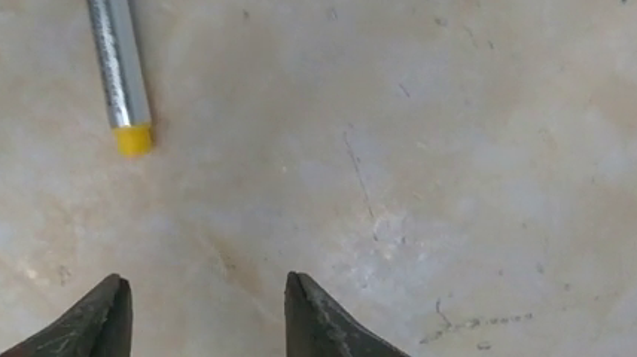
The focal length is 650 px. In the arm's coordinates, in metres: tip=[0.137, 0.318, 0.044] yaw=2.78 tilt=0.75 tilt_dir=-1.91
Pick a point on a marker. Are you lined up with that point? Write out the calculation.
Marker: pixel (104, 8)
Where the gripper would land if lowered straight down: (212, 258)
Error right in the picture ≈ -0.028 m
Error up in the picture ≈ 0.066 m
Picture right, in the arm's axes = (cos(yaw), sin(yaw)) = (cos(2.78), sin(2.78)) = (-0.935, 0.354)
Picture up, in the arm's axes = (-sin(yaw), cos(yaw)) = (-0.354, -0.935)
Move = error right × picture right + error up × picture up = -0.028 × (-0.935, 0.354) + 0.066 × (-0.354, -0.935) = (0.003, -0.072) m
Goal = tip + move = (0.137, 0.318) + (0.003, -0.072) = (0.140, 0.246) m
Length of the move = √(0.003² + (-0.072)²) = 0.072 m
Lined up (within 0.02 m)? 0.072 ≥ 0.02, so no
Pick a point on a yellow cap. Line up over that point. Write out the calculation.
Yellow cap: pixel (134, 140)
Where the gripper would land if lowered straight down: (212, 258)
Error right in the picture ≈ -0.021 m
Error up in the picture ≈ 0.033 m
Picture right, in the arm's axes = (cos(yaw), sin(yaw)) = (cos(2.78), sin(2.78)) = (-0.935, 0.354)
Picture up, in the arm's axes = (-sin(yaw), cos(yaw)) = (-0.354, -0.935)
Move = error right × picture right + error up × picture up = -0.021 × (-0.935, 0.354) + 0.033 × (-0.354, -0.935) = (0.008, -0.038) m
Goal = tip + move = (0.137, 0.318) + (0.008, -0.038) = (0.145, 0.280) m
Length of the move = √(0.008² + (-0.038)²) = 0.039 m
Lined up to begin with (within 0.02 m)? 0.039 ≥ 0.02, so no
